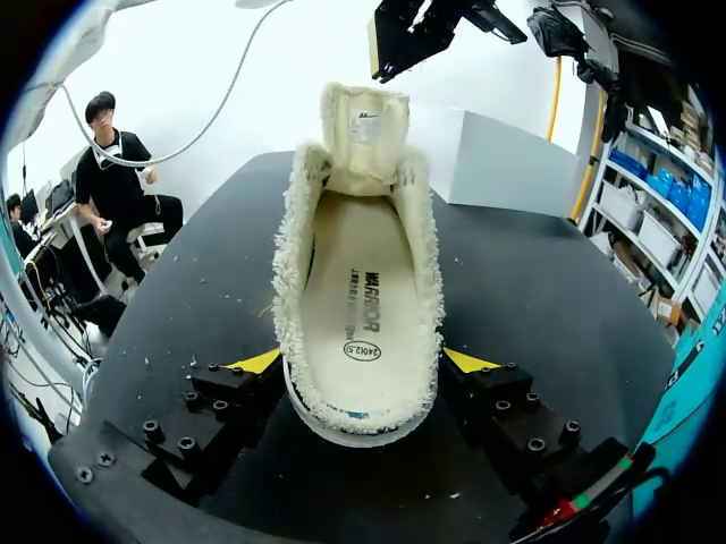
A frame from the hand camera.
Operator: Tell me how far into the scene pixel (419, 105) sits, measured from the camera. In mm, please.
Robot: I'd estimate 374 mm.
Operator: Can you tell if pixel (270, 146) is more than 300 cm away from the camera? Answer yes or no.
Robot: no
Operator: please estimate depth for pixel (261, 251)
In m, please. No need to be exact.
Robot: Looks like 0.21 m.
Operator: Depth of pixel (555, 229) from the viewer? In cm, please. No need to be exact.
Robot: 31 cm or so.
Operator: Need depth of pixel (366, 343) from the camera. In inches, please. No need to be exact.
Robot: 4 in from the camera.
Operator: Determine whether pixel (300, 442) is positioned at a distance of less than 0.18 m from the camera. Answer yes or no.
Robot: yes
